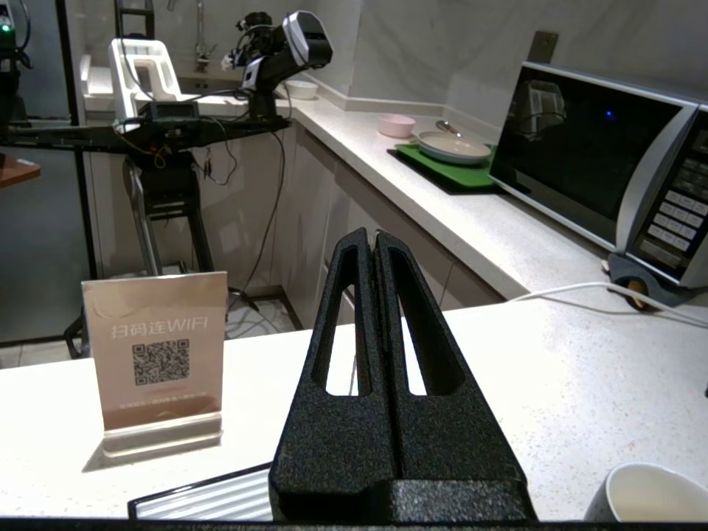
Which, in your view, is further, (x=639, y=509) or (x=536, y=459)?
(x=536, y=459)

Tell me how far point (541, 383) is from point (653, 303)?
0.966 ft

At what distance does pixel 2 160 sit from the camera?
39.31 inches

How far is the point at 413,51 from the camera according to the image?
1653 mm

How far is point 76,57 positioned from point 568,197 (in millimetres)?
1358

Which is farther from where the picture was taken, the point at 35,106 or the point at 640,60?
the point at 35,106

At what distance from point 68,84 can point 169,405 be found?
4.394 feet

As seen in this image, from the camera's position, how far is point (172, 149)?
123.3 centimetres

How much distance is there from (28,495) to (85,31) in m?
1.52

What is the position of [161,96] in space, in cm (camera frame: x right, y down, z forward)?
(-51.0, -44.5, 125.2)

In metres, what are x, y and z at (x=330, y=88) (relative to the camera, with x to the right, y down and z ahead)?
(-0.086, -0.651, 1.776)

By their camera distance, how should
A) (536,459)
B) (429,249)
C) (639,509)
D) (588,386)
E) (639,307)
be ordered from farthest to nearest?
(429,249)
(639,307)
(588,386)
(536,459)
(639,509)

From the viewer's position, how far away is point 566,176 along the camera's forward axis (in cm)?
93.6

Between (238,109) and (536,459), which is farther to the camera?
(238,109)

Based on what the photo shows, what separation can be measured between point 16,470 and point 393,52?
5.220 feet

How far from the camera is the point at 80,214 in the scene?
1.60 m

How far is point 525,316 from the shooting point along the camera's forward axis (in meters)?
0.68

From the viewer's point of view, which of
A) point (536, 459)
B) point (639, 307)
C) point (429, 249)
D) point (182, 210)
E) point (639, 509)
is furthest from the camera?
point (182, 210)

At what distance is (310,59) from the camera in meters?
1.17

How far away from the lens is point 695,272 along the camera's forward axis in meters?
0.75

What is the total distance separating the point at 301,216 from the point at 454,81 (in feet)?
2.41

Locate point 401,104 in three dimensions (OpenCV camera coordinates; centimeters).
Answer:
(16.8, -57.0, 172.7)

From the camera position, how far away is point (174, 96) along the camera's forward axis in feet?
4.17
